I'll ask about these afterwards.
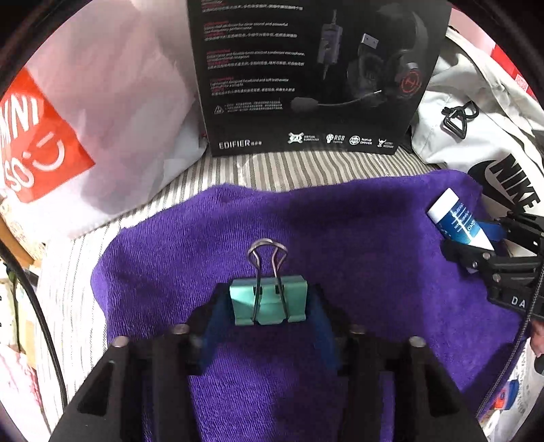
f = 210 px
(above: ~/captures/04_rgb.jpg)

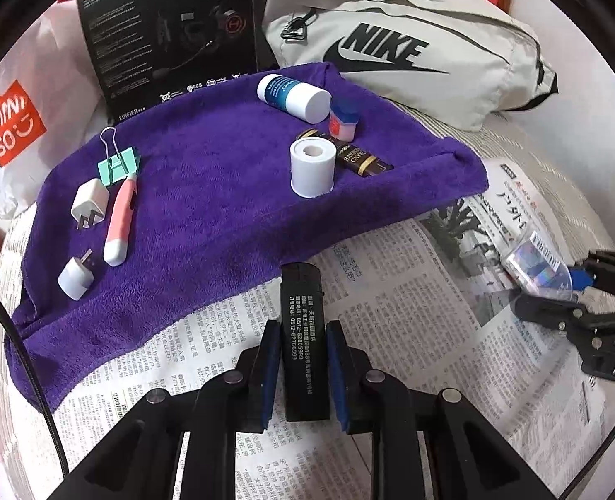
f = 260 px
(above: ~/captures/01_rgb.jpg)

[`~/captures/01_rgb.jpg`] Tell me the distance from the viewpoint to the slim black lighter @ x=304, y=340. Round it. 0.11 m
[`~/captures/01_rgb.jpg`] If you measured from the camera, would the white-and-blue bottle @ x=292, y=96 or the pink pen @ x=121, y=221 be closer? The pink pen
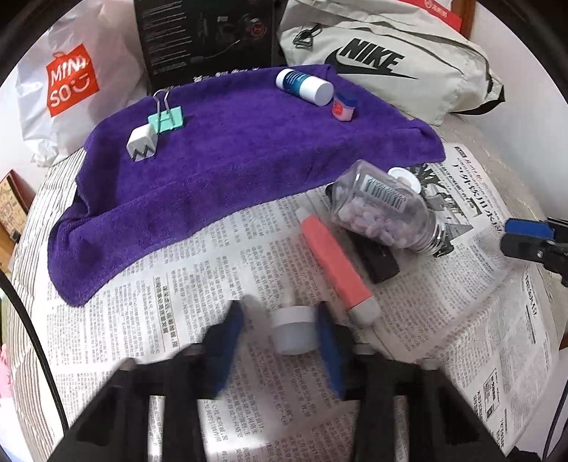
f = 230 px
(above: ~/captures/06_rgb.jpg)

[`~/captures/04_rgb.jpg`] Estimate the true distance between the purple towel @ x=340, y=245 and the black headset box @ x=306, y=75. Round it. 0.13 m
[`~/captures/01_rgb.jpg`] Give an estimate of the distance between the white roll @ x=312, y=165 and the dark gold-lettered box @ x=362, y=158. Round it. 0.05 m
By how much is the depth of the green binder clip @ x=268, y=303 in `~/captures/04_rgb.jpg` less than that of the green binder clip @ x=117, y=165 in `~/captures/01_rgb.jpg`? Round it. 0.07 m
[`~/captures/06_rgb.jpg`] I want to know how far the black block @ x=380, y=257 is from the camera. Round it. 0.13 m
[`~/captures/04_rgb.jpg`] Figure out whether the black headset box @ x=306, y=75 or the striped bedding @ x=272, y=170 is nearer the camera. The black headset box
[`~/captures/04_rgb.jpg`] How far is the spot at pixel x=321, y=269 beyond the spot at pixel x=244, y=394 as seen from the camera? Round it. 0.04 m
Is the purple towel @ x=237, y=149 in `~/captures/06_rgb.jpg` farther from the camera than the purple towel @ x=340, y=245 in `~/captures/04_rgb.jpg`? Yes
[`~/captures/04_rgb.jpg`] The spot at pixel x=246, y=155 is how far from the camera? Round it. 0.19 m
